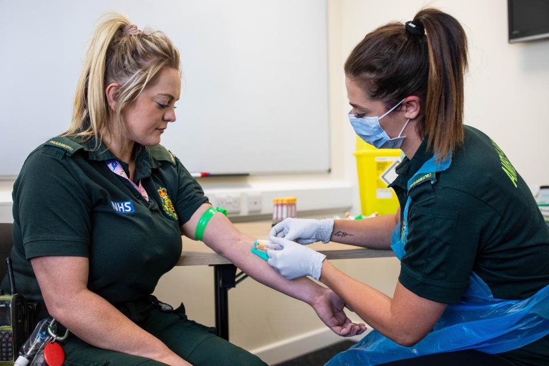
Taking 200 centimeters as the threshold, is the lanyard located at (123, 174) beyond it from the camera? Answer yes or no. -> no
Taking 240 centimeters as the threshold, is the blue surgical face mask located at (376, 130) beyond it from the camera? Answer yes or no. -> no
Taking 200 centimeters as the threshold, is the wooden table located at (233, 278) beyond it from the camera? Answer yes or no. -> no
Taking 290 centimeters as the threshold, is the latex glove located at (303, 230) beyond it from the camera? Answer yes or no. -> no
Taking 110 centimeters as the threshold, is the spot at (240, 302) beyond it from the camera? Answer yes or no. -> yes
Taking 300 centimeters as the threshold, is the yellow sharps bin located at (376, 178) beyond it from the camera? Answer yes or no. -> no
